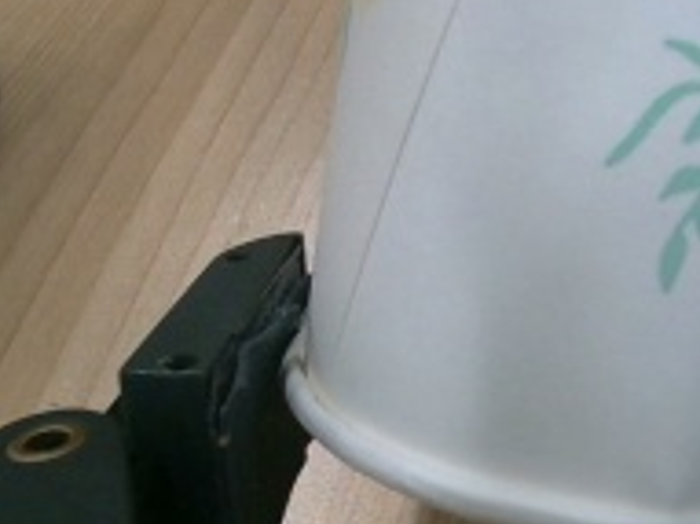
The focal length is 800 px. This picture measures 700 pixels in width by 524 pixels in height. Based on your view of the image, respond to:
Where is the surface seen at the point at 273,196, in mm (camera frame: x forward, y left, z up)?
(180, 16, 14)

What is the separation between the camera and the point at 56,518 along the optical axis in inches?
2.52

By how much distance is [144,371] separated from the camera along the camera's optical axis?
0.074m

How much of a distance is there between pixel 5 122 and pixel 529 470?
17.1cm

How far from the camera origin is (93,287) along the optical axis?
17.3cm

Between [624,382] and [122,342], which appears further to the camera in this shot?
[122,342]

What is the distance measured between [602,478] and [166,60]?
0.556 ft

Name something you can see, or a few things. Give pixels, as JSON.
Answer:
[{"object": "cup", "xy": [584, 210]}]

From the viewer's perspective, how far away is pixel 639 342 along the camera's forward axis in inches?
2.45

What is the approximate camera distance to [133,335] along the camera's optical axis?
165 mm

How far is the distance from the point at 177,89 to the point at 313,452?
99 mm

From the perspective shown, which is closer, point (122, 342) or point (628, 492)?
point (628, 492)

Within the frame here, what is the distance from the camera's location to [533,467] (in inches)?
2.62

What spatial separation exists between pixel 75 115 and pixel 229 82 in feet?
0.118

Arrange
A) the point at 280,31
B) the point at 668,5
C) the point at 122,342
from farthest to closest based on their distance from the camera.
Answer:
the point at 280,31 > the point at 122,342 > the point at 668,5

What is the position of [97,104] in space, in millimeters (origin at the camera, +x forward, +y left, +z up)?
(201, 58, 37)

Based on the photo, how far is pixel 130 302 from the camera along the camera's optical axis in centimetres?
17.0

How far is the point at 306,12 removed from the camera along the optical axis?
0.211 m
